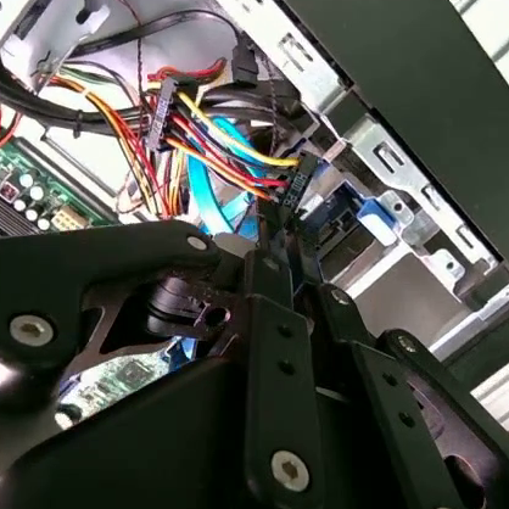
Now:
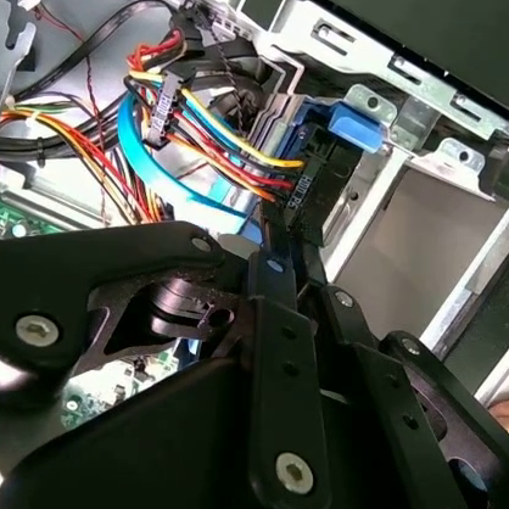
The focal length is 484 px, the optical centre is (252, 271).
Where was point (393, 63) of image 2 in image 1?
[425, 190]
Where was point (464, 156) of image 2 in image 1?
[450, 265]
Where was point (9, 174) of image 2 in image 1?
[32, 125]
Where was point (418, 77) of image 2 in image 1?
[439, 205]
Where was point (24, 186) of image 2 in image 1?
[41, 138]
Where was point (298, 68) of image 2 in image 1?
[339, 142]
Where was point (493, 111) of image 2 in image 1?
[484, 245]
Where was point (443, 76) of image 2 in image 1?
[458, 210]
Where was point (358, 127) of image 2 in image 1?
[380, 222]
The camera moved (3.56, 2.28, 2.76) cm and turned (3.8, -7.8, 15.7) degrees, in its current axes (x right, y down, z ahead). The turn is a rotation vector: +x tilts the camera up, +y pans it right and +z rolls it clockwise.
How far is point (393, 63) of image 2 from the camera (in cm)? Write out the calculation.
In image 1: (425, 190)
Lens distortion: small
Without the rotation = (425, 190) rotated by (-3.8, 7.8, -15.7) degrees = (474, 164)
Parallax in y = 164 - 63 = 101 px
Pixels from centre = 164 - 271 = -107 px
Depth = (focal length × move down - pixels from centre × move ahead) / parallax = (484 × 2.28 - (-107) × 2.76) / 101 = (1103.52 - (-295.32)) / 101 = 1398.84 / 101 = 13.8 cm
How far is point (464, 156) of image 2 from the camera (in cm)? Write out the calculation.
In image 1: (450, 265)
Lens distortion: small
Without the rotation = (450, 265) rotated by (-3.8, 7.8, -15.7) degrees = (525, 231)
Parallax in y = 231 - 156 = 75 px
Pixels from centre = 231 - 271 = -40 px
Depth = (focal length × move down - pixels from centre × move ahead) / parallax = (484 × 2.28 - (-40) × 2.76) / 75 = (1103.52 - (-110.4)) / 75 = 1213.92 / 75 = 16.2 cm
